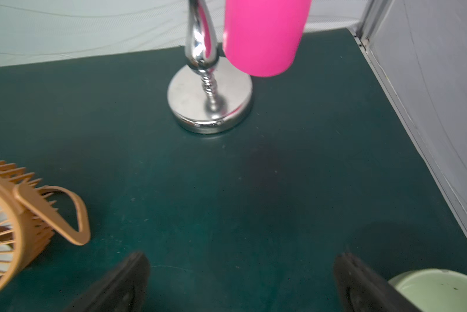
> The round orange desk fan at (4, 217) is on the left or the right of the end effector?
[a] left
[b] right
a
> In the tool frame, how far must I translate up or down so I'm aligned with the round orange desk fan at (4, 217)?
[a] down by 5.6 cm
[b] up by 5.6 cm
a
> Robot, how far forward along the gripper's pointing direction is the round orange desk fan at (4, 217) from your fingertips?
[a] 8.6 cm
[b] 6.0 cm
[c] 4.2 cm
a
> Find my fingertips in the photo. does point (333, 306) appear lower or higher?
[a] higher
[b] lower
b
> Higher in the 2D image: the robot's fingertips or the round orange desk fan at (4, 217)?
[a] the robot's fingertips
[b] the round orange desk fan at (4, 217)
b
